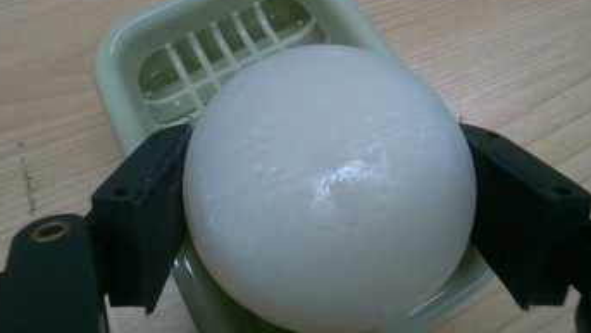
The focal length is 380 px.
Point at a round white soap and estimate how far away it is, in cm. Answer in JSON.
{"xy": [329, 175], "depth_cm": 6.8}
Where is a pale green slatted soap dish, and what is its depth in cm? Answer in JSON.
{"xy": [273, 6], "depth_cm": 13.8}
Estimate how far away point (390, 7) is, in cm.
16.0
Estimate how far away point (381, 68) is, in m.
0.081
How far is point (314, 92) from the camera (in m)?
0.076
